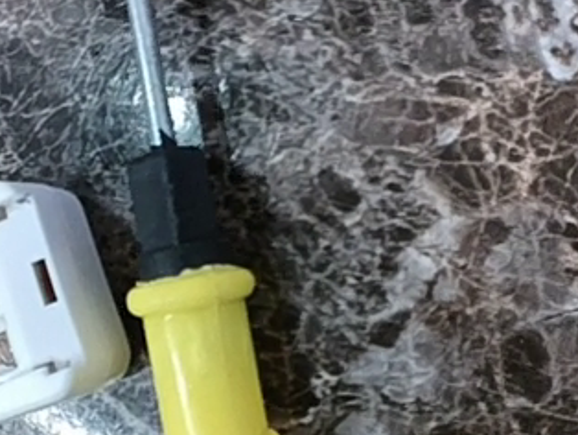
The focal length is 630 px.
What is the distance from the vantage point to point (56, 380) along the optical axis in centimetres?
8.6

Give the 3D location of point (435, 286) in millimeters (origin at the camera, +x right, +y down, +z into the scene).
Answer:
(22, 10, 92)

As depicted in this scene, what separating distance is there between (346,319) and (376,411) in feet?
0.049

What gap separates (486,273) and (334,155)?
2.9 cm

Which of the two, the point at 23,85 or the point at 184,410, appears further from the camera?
the point at 23,85

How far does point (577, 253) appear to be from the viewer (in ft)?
0.287

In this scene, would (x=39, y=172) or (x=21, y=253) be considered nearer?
(x=21, y=253)

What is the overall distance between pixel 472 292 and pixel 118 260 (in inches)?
2.30

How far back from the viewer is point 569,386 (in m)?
0.086

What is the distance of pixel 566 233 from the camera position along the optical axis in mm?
88

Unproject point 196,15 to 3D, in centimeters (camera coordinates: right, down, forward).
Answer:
(-1.6, -3.5, 10.5)

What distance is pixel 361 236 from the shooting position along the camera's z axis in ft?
0.314

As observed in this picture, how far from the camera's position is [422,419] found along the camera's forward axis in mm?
91

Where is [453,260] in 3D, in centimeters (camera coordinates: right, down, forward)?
(2.5, 0.6, 9.2)

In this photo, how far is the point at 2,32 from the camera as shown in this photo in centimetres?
11.5

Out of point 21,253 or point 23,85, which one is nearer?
point 21,253

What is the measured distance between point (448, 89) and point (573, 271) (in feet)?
0.109

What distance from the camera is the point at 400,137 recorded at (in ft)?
0.312

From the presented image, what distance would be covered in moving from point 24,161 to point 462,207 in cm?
7.9

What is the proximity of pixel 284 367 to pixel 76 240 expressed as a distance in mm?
38

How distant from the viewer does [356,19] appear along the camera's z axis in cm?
9.8
